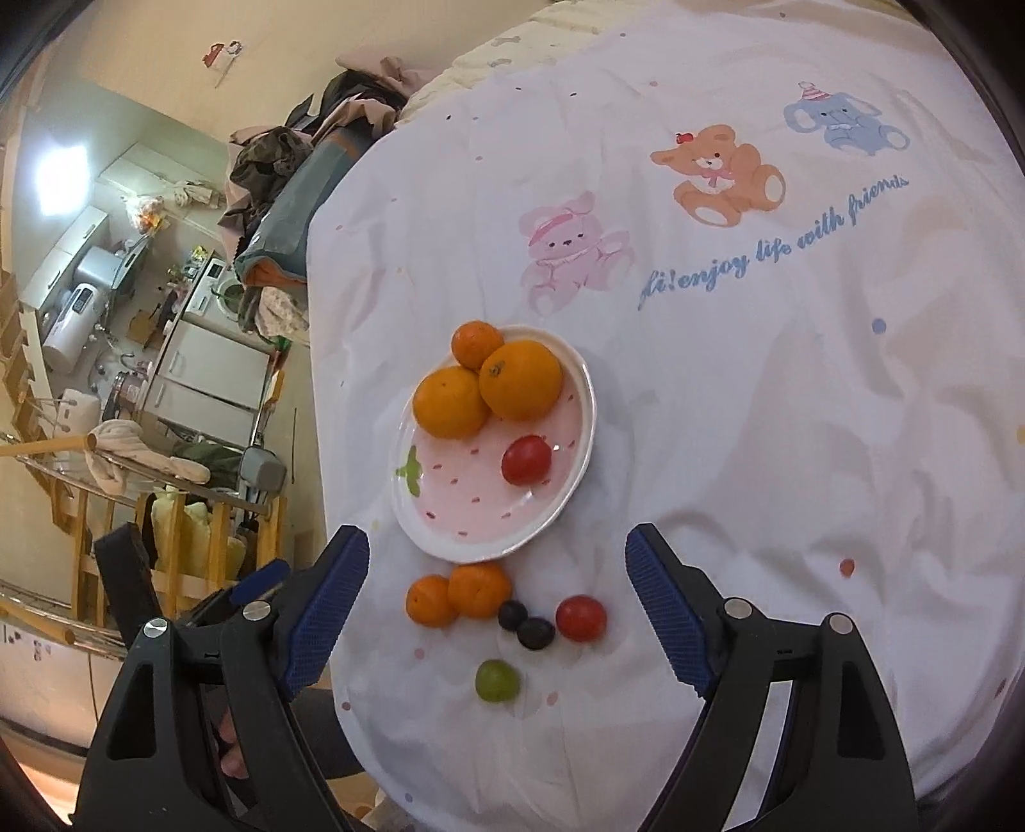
If the small red tomato at pixel (528, 457) marks the destination, how far should the small orange at pixel (478, 587) travel left/right, up/down and forward/back as the camera sees it? right by 3.4 centimetres, then up by 8.8 centimetres, then forward by 1.8 centimetres
Would a finger opening of 10 centimetres be too small for the small red tomato at pixel (528, 457)? no
